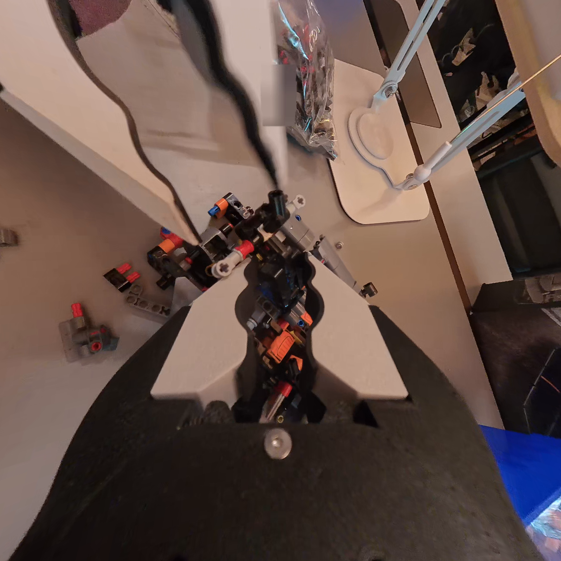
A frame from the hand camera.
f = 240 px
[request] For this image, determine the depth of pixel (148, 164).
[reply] ~8.2 centimetres
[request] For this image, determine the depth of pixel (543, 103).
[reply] ~14.2 centimetres
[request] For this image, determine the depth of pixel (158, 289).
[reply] ~17.0 centimetres
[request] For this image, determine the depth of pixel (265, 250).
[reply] ~13.1 centimetres
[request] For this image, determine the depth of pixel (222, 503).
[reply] ~4.1 centimetres
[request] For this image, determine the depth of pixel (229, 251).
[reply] ~16.3 centimetres
